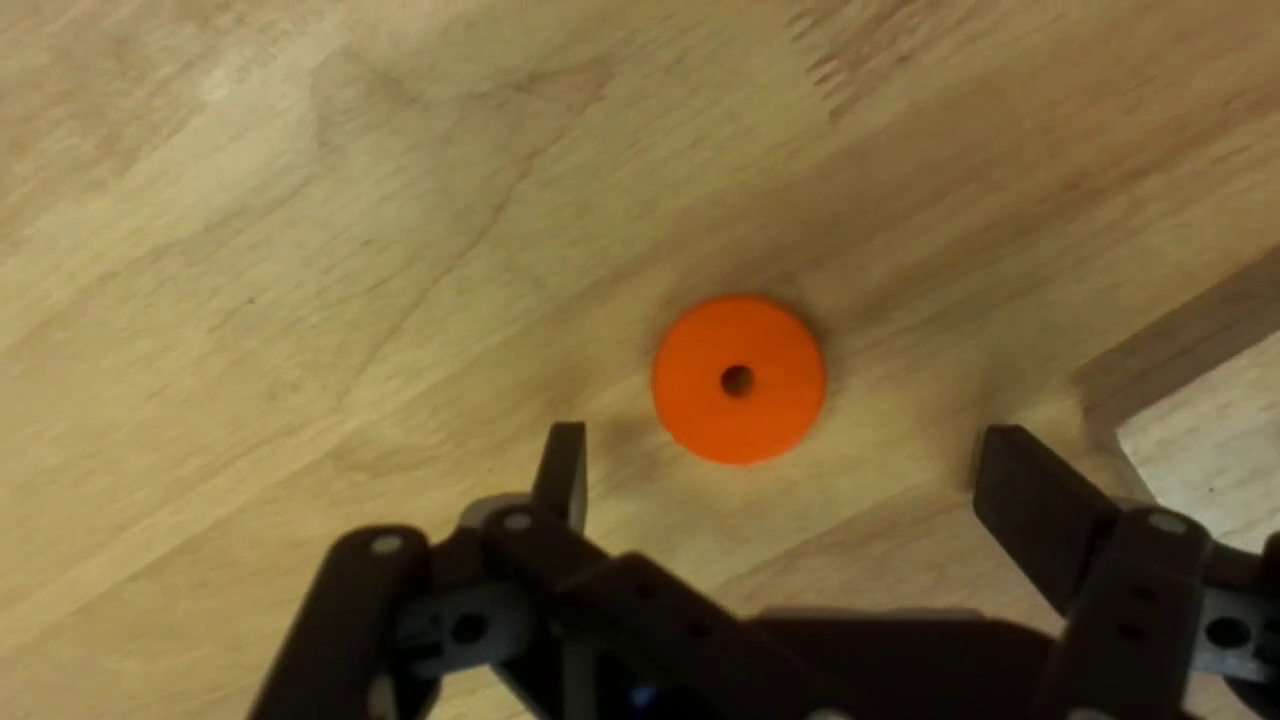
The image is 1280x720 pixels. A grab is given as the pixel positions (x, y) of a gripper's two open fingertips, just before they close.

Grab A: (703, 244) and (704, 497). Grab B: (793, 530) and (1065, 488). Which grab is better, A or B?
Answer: A

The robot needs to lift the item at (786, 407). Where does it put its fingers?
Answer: [[605, 397], [874, 352]]

